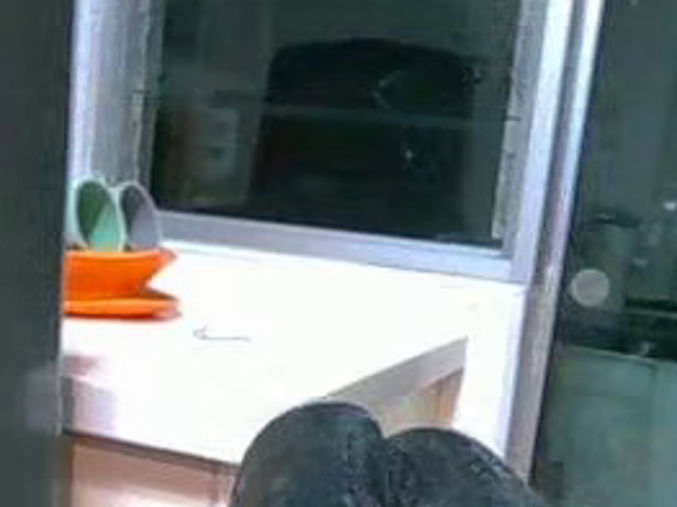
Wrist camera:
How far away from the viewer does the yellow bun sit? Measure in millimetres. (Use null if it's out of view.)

null

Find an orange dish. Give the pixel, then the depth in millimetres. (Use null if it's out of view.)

[119, 271], 916 millimetres

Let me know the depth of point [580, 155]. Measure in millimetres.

Approximately 1159 millimetres

